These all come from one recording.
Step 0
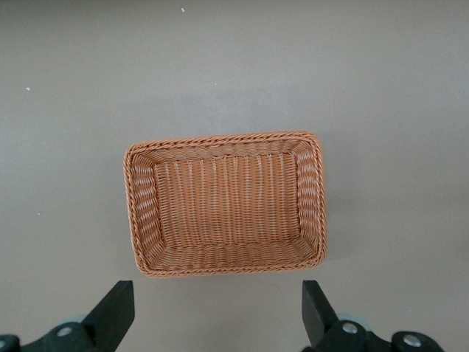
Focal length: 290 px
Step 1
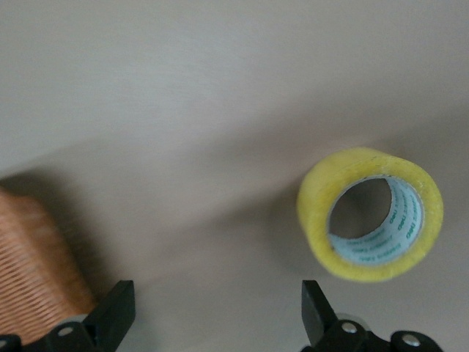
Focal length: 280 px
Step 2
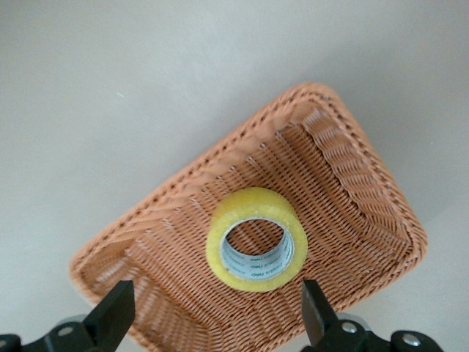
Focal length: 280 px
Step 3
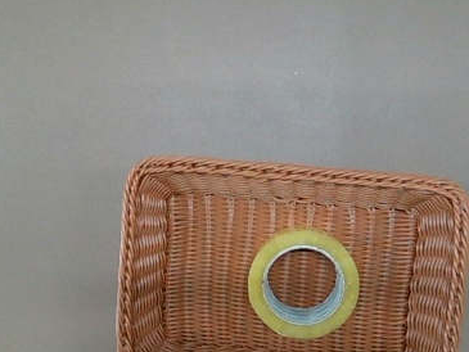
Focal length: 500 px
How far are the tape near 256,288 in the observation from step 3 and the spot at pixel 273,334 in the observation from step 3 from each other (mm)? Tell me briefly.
Best guess: 85 millimetres.
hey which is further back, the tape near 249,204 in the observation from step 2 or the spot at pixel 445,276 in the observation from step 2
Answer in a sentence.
The farther one is the spot at pixel 445,276 in the observation from step 2.
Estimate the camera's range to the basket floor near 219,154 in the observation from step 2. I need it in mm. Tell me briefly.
Estimated at 276 millimetres.
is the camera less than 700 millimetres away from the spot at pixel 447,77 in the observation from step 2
Yes.
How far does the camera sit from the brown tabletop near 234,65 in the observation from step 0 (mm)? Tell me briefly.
Roughly 533 millimetres.
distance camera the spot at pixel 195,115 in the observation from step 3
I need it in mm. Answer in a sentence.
The camera is 559 millimetres from the spot at pixel 195,115 in the observation from step 3.
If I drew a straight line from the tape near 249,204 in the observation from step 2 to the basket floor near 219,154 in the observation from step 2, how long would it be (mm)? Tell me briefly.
Close to 62 millimetres.
